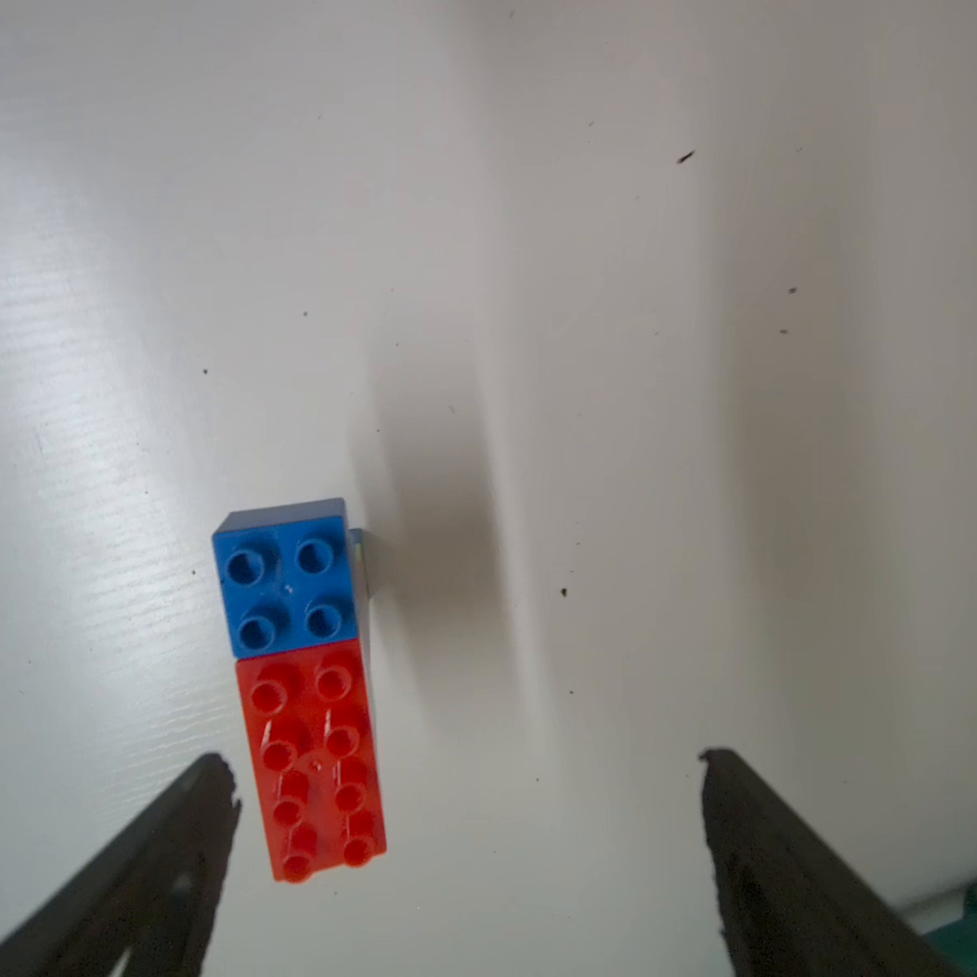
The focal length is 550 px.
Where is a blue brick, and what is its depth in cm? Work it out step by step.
Location: (282, 558)
Opposite edges: (221, 587), (350, 570)
Size in pixels = sqrt((350 - 221)**2 + (587 - 570)**2) = 130 px
Real size ~ 3.0 cm
Depth = focal length * real size / size in pixels = 550 * 3.0 / 130 = 12.7 cm
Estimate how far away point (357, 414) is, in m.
0.224
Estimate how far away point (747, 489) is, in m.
0.268
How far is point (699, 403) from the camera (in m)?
0.253
